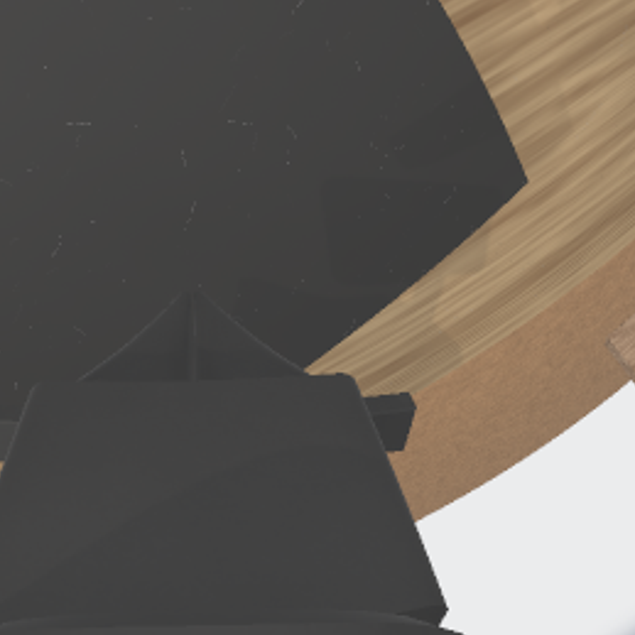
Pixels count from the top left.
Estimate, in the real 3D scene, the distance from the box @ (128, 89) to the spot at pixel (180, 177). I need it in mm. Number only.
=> 34
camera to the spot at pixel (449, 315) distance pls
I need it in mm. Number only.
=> 317
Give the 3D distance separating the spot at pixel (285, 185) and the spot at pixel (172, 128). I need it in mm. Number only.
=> 45
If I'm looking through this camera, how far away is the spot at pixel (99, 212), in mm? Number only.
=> 145
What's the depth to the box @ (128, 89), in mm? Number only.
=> 120
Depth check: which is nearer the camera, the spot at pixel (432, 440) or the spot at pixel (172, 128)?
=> spot at pixel (172, 128)
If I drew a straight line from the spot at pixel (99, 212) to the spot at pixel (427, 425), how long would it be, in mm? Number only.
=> 2467
